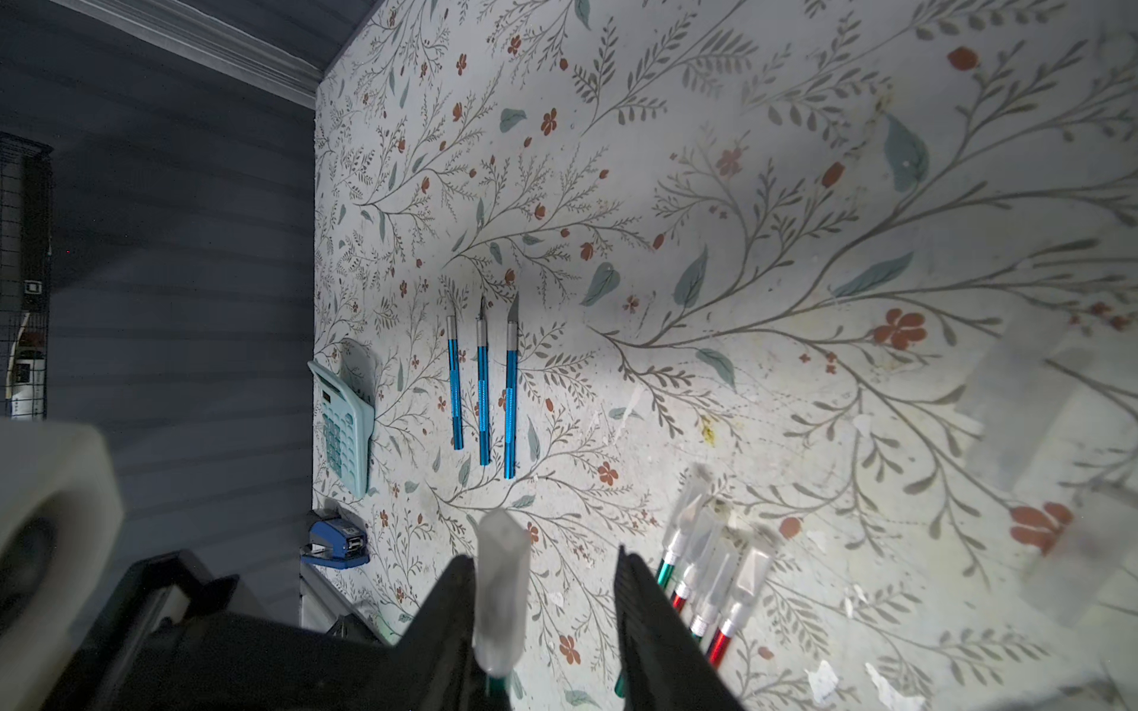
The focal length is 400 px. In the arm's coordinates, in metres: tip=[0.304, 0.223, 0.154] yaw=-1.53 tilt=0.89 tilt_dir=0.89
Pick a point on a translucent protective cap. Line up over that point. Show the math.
Translucent protective cap: pixel (697, 490)
Where the gripper would land: (553, 576)
Error right in the picture ~ -0.023 m (measured parallel to the ground, though from here the point appears right of the landing spot)
Error up in the picture ~ -0.010 m (measured parallel to the ground, though from here the point appears above the landing spot)
Picture right, in the arm's axes = (cos(yaw), sin(yaw)) = (cos(-1.53), sin(-1.53)) = (0.041, -0.999)
Picture up, in the arm's axes = (-sin(yaw), cos(yaw)) = (0.999, 0.041)
Move = error right * picture right + error up * picture up = -0.023 * (0.041, -0.999) + (-0.010) * (0.999, 0.041) = (-0.011, 0.023) m
New position = tip + move = (0.304, 0.223) + (-0.011, 0.023) = (0.293, 0.246) m
Length of the move = sqrt((-0.011)**2 + 0.023**2) = 0.025 m
Lined up already (within 0.02 m)? 0.025 >= 0.02, so no
